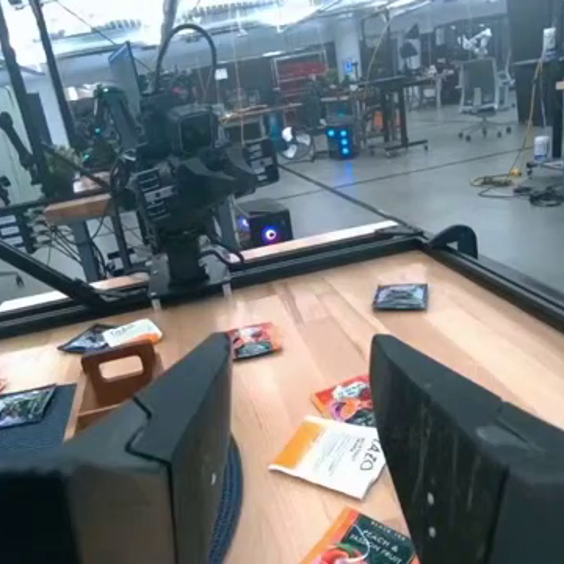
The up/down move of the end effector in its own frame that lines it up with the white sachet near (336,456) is 21 centimeters down.
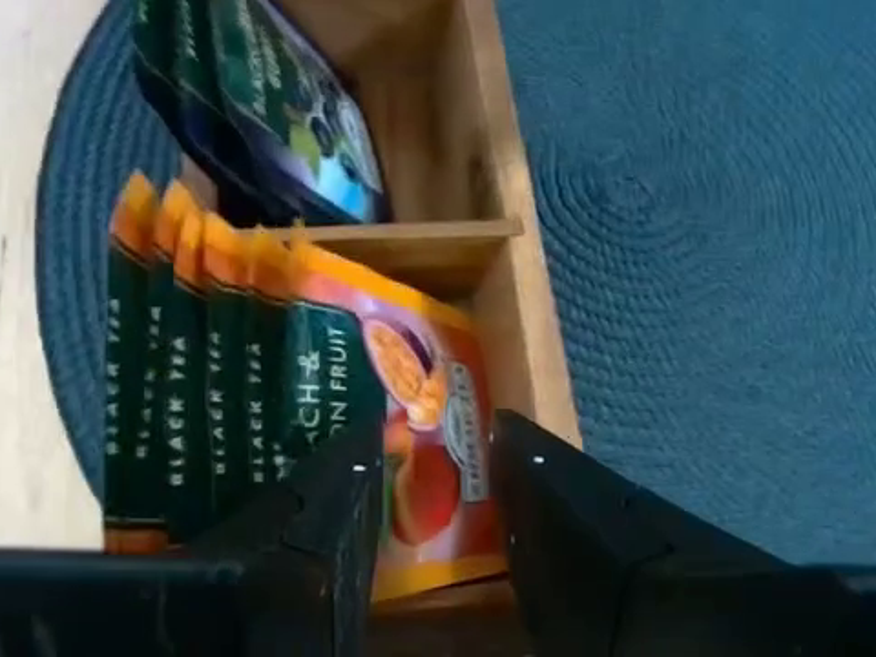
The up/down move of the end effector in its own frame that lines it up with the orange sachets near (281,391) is 1 centimeter up.
